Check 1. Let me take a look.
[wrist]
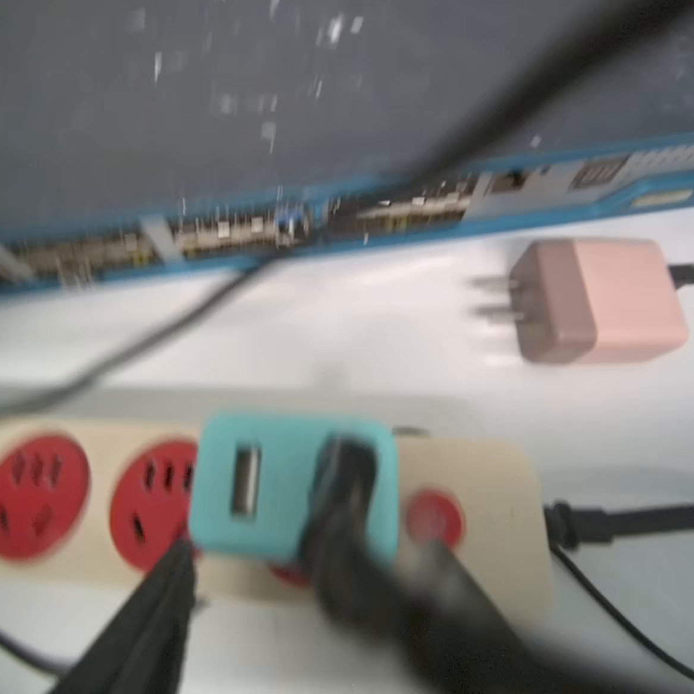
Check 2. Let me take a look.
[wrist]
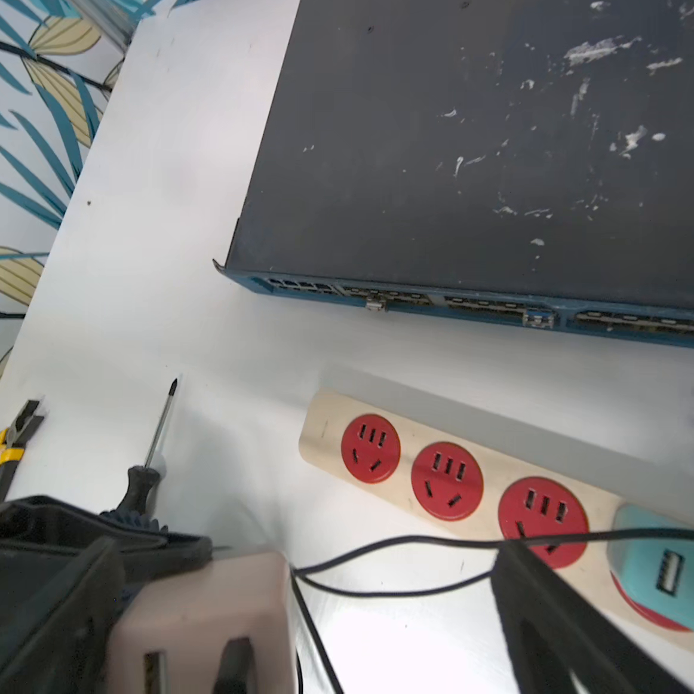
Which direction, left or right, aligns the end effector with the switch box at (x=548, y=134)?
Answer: Right
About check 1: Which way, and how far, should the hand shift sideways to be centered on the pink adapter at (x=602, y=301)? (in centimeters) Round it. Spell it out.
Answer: Ten centimetres right
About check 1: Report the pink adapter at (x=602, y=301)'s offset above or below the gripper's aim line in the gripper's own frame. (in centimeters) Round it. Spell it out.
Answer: Three centimetres up
